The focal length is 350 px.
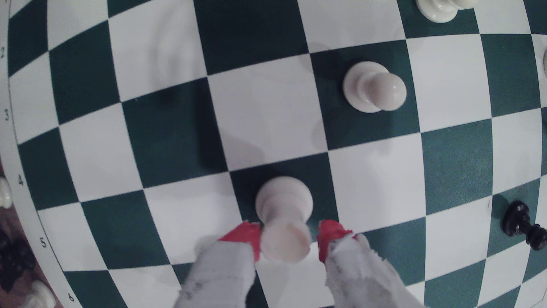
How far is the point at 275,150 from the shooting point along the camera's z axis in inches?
4.99

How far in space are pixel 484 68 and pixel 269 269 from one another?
0.125m

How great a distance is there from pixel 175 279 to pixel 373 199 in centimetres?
9.2

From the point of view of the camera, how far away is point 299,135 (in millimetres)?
125

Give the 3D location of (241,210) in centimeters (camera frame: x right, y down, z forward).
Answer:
(-1.8, 1.9, 13.3)

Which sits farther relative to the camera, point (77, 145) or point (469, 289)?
point (469, 289)

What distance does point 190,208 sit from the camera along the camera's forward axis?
133 millimetres

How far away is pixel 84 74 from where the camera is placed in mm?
115

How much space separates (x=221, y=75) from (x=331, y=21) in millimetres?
43

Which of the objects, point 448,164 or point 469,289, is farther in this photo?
point 469,289

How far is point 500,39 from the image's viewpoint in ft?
0.377

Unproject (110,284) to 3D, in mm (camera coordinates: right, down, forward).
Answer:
(-89, 62, 144)

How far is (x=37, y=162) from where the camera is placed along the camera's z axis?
12.5 cm

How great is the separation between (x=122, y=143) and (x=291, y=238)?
0.076 metres

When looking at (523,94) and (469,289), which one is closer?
(523,94)

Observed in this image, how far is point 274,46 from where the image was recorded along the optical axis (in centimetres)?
11.6

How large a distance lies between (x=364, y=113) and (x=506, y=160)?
0.244ft

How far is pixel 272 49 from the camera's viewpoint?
116mm

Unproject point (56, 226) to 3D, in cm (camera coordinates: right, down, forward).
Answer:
(-11.5, 3.3, 13.5)

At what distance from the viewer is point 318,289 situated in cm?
14.5

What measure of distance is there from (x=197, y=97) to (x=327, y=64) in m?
0.047
